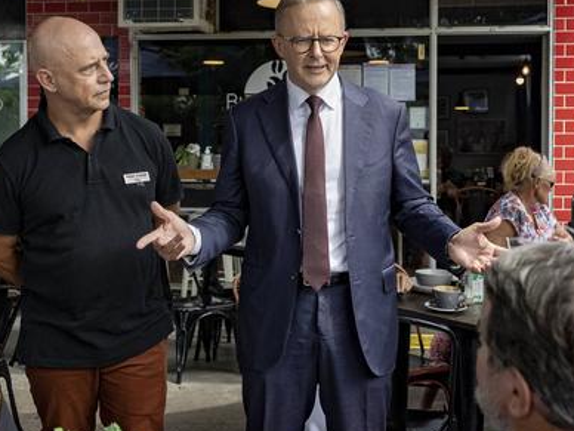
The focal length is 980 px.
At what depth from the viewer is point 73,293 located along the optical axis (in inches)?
119

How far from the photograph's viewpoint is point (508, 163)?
20.3ft

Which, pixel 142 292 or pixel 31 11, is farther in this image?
pixel 31 11

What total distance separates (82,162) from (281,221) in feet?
2.20

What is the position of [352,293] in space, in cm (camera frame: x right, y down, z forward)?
(19, 23, 289)

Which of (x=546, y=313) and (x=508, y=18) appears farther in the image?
(x=508, y=18)

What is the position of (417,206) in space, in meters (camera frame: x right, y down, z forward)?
(0.41, -0.03, 3.06)

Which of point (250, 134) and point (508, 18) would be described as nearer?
point (250, 134)

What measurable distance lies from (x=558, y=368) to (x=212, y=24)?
8.40 metres

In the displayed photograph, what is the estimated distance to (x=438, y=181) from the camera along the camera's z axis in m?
9.72

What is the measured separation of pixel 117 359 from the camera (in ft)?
10.0

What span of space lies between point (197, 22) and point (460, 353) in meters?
5.69

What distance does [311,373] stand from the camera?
116 inches

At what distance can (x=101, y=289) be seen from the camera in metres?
3.03

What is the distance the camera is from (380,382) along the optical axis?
2983 millimetres

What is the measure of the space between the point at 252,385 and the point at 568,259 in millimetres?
1787

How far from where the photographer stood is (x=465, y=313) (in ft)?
13.8

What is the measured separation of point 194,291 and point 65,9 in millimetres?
3235

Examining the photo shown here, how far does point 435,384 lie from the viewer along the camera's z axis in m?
4.59

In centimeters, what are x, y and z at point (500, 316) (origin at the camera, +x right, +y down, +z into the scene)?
(30, 14, 135)

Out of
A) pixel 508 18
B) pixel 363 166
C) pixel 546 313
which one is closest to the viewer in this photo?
pixel 546 313

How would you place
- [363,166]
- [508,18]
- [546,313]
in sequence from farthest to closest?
[508,18] → [363,166] → [546,313]

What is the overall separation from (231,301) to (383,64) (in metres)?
3.43
